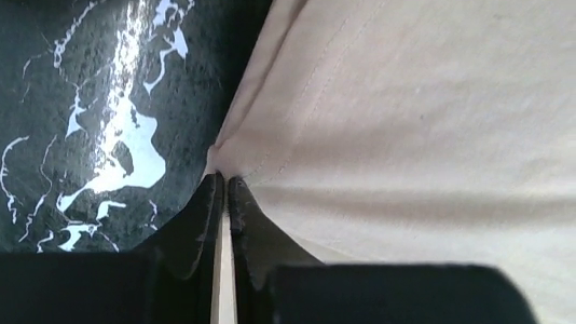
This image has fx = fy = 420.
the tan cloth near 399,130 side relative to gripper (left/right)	right
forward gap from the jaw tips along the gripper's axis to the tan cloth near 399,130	0.7 inches
